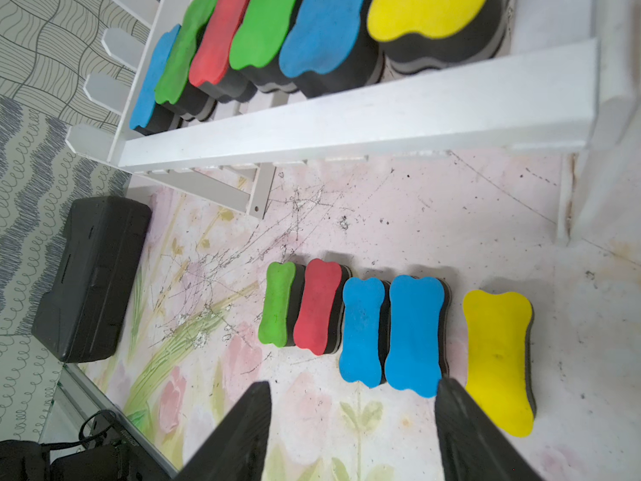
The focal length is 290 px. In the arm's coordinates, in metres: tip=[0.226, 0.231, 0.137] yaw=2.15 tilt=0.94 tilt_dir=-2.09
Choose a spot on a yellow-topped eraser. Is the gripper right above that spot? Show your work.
Yellow-topped eraser: pixel (497, 357)
Spot straight below the gripper: (441, 370)
Gap right in the picture ≈ 0.033 m
Gap up in the picture ≈ 0.008 m
Picture right, in the arm's axes = (cos(yaw), sin(yaw)) = (cos(2.15), sin(2.15)) = (-0.547, 0.837)
Picture up, in the arm's axes = (-sin(yaw), cos(yaw)) = (-0.837, -0.547)
Move = gap right × picture right + gap up × picture up = 0.033 × (-0.547, 0.837) + 0.008 × (-0.837, -0.547) = (-0.025, 0.023) m
New position = tip + move = (0.226, 0.231) + (-0.025, 0.023) = (0.201, 0.254) m
Distance to move = √((-0.025)² + 0.023²) = 0.034 m
Lined up (within 0.02 m)? 0.034 ≥ 0.02, so no
